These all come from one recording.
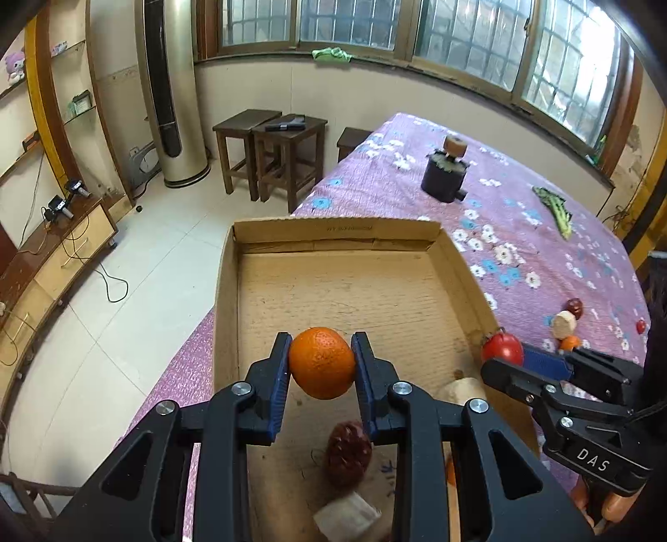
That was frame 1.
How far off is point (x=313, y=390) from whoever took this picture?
101 mm
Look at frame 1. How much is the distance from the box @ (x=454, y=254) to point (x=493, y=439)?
201 mm
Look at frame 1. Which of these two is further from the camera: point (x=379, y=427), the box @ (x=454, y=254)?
The box @ (x=454, y=254)
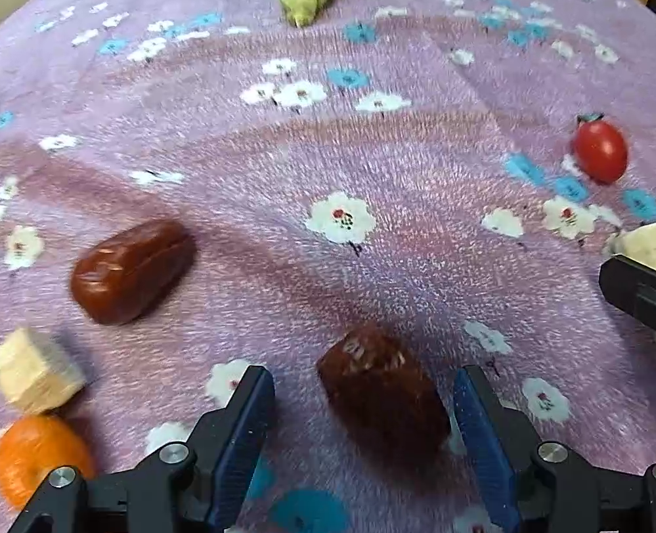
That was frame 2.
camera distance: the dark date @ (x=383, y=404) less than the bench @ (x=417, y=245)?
Yes
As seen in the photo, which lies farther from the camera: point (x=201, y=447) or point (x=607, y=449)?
Point (x=607, y=449)
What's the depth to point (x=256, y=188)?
168 mm
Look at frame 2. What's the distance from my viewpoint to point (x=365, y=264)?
147 mm
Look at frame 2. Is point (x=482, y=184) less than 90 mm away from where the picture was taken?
No
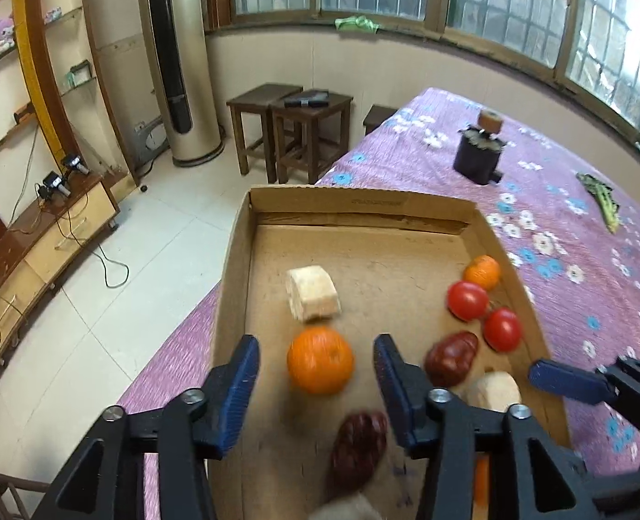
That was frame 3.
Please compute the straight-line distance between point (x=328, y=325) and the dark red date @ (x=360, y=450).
84 mm
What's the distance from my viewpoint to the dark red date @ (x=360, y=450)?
111 mm
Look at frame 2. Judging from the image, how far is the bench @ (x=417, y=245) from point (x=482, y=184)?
47 mm
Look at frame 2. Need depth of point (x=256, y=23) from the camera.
254 mm
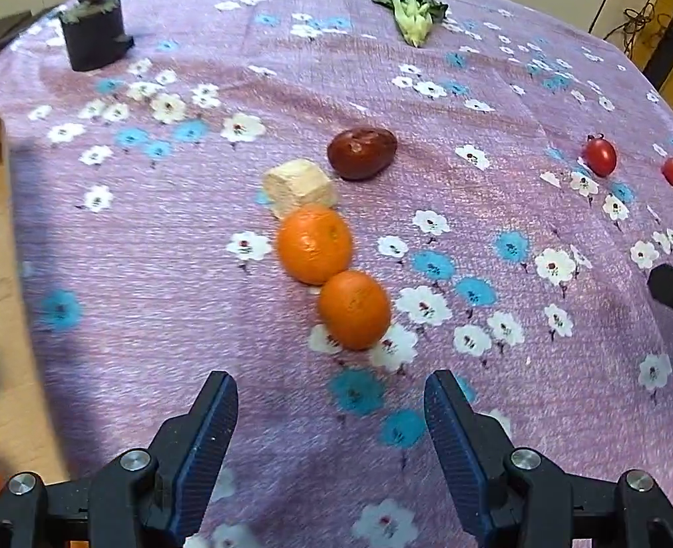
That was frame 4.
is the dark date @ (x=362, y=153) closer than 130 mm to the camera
No
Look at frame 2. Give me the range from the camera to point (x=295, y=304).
141 mm
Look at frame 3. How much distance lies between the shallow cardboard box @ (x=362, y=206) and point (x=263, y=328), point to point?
121 mm
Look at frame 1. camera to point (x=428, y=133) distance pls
517 mm
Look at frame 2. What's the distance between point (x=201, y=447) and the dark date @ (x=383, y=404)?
51 mm
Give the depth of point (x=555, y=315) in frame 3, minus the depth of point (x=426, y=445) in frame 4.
36 mm
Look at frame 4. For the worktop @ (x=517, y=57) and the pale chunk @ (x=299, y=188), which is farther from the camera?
The worktop
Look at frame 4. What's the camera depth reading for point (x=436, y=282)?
209 mm
